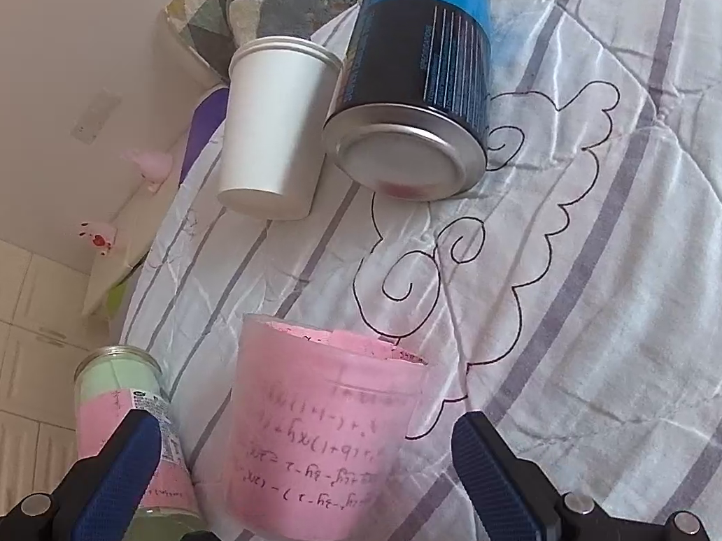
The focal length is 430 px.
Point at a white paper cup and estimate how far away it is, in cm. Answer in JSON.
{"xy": [282, 78], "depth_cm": 21.4}
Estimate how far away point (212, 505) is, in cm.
22.1
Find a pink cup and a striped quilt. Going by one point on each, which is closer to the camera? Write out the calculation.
Pink cup: pixel (325, 403), depth ≈ 12.0 cm
Striped quilt: pixel (648, 286), depth ≈ 10.0 cm
Depths: 10.0 < 12.0
Closer: striped quilt
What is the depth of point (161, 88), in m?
1.173
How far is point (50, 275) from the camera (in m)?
1.891
